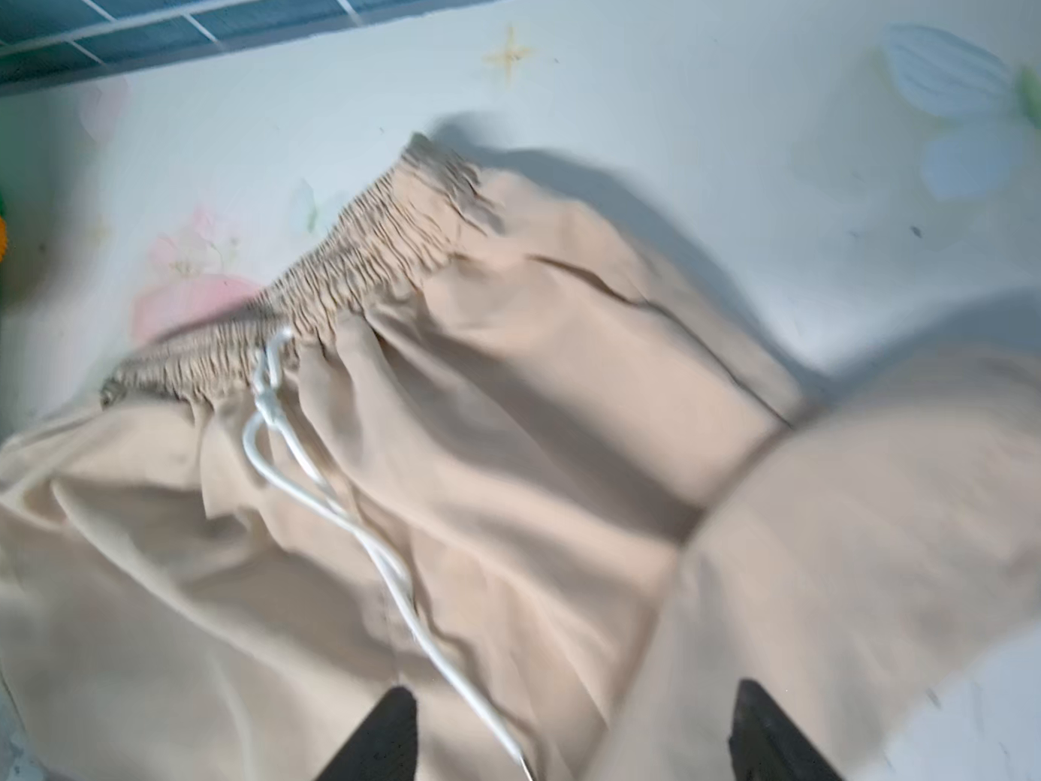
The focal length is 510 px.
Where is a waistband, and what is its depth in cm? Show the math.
Pixel: (390, 241)
Edge pixels: (175, 397), (474, 167)
Size in the image = sqrt((474 - 175)^2 + (397 - 167)^2) = 377 px
True size ≈ 22.5 cm
Distance from the camera = focal length * true size / size in the image = 510 * 22.5 / 377 = 30.4 cm
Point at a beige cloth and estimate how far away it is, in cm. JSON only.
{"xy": [531, 404], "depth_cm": 26.8}
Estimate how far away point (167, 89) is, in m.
0.370
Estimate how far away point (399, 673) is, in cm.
26.6
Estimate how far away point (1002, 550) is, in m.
0.178
